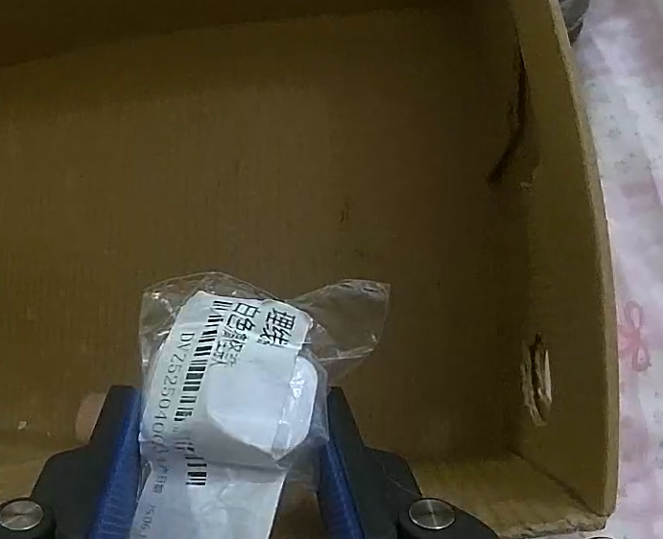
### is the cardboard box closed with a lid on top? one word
No

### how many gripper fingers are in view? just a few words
Two gripper fingers.

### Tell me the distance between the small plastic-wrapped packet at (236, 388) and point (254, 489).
Approximately 20 mm

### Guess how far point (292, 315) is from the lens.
Approximately 121 mm

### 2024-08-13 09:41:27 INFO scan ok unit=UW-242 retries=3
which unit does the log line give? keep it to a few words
Unit UW-242.

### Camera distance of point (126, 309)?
Approximately 215 mm

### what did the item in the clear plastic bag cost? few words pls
Can't tell from the photo.

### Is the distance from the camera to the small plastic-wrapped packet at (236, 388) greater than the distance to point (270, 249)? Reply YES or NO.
NO

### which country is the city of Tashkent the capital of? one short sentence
Tashkent is the capital of Uzbekistan.

